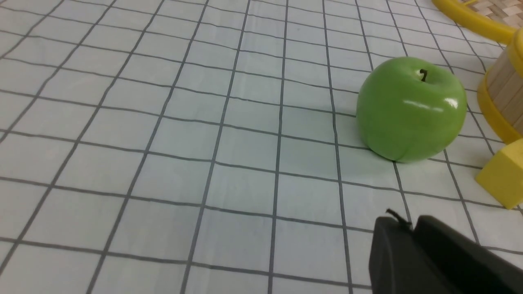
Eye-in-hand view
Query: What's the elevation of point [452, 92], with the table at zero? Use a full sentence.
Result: Measured up from the table, point [452, 92] is at 66 mm.
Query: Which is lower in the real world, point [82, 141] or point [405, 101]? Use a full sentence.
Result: The one that's lower is point [82, 141].
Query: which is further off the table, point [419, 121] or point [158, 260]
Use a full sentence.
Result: Of point [419, 121] and point [158, 260], point [419, 121] is higher.
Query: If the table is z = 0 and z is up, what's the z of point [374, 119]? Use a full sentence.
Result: Relative to the table, the height of point [374, 119] is 35 mm.
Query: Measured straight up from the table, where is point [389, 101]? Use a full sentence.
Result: Point [389, 101] is 53 mm above the table.
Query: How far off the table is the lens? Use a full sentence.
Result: The lens's height over the table is 202 mm.
